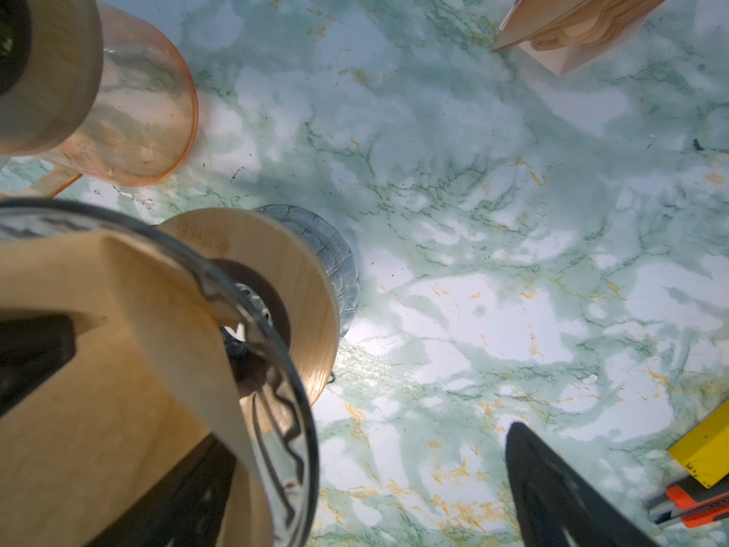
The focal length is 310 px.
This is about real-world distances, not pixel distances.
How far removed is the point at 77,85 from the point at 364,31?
16.5 cm

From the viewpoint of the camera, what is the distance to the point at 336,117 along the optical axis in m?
0.217

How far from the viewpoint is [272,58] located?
213 millimetres

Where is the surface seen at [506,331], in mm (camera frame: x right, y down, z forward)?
(111, 42, 236)

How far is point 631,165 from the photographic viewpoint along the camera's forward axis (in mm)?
209

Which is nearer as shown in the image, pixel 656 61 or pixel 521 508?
pixel 521 508

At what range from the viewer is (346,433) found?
0.262 m

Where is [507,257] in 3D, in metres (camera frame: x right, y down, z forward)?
(0.107, -0.012, 0.226)

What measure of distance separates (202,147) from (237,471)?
8.54 inches

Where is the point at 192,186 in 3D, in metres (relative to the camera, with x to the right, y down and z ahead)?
(-0.131, -0.063, 0.233)

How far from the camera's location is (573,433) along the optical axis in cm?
24.7

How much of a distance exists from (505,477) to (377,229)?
22.3 centimetres

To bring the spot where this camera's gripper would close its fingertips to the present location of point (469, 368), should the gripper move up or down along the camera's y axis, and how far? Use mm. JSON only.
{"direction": "down", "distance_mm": 23}

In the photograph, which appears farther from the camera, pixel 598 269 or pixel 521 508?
pixel 598 269

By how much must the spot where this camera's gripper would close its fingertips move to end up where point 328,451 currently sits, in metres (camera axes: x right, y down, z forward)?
(-0.031, 0.094, 0.170)

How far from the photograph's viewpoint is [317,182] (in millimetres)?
226

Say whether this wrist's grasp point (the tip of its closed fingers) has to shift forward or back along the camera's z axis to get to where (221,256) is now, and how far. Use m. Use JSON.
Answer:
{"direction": "forward", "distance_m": 0.034}

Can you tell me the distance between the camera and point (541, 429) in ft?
0.816

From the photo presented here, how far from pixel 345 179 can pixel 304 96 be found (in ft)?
0.201

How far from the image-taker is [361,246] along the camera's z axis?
23.2 centimetres

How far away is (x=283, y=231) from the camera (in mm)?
127

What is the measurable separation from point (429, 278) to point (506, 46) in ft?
0.503

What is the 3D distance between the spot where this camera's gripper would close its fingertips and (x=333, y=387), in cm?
16.6

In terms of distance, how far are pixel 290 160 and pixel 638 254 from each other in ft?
0.860
